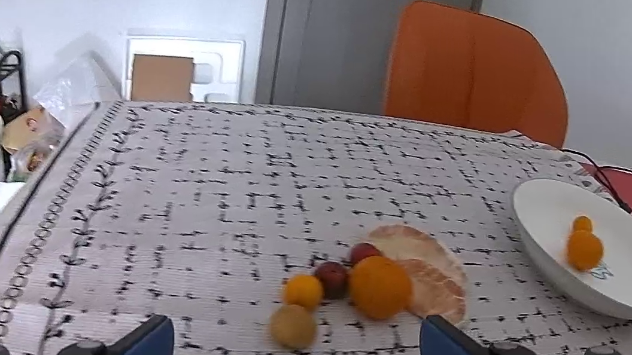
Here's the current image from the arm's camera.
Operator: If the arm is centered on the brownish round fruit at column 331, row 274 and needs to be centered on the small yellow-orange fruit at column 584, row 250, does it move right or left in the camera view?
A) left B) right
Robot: B)
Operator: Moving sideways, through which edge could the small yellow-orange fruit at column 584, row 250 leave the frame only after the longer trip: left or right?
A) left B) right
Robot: A)
